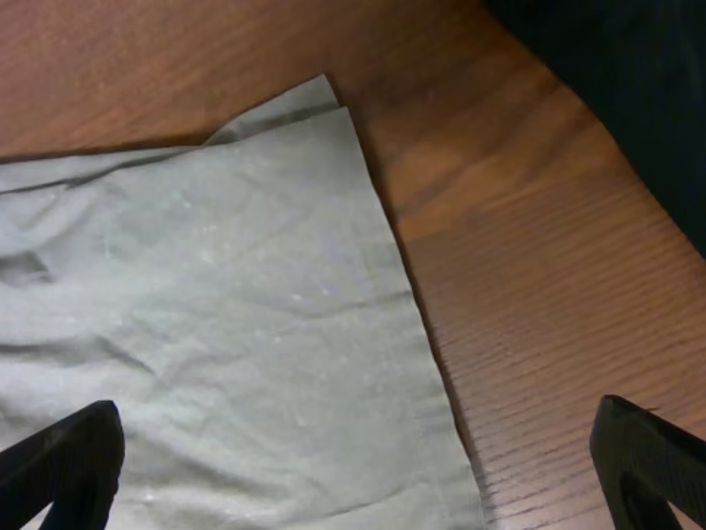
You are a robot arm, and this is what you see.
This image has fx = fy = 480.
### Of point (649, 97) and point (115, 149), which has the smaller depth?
point (649, 97)

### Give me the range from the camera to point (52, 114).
approximately 25.1 centimetres

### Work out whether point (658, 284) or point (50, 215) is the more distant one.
point (50, 215)

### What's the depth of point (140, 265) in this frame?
approximately 24.6 centimetres

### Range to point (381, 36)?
approximately 22.5 centimetres

